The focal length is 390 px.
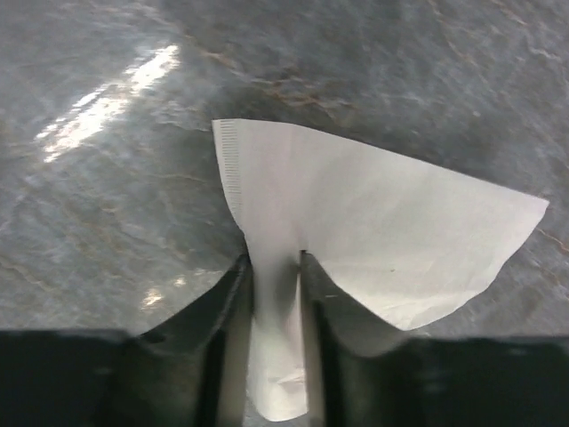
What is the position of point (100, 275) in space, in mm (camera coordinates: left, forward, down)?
(70, 144, 23)

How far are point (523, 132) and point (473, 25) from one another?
0.046 m

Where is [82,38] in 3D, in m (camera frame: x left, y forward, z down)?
(0.060, 0.113, -0.052)

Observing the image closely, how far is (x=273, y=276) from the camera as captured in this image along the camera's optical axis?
5.77 inches

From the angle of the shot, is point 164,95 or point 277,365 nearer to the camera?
point 164,95

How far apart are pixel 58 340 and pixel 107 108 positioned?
0.106 metres

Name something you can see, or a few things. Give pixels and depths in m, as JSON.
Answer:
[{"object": "coffee filter", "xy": [379, 222], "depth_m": 0.147}]

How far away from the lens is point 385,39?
12.6 centimetres

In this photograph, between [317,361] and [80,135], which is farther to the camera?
[80,135]

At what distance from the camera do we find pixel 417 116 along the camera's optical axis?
0.138m

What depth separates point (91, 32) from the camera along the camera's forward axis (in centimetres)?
11.3

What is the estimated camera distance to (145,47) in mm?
116

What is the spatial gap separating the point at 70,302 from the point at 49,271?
0.015 meters

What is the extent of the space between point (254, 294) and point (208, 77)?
80 millimetres

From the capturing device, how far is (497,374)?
0.031 metres

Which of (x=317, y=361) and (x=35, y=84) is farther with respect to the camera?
(x=35, y=84)

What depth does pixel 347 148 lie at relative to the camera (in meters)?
0.137

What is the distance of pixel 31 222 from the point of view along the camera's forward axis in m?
0.132
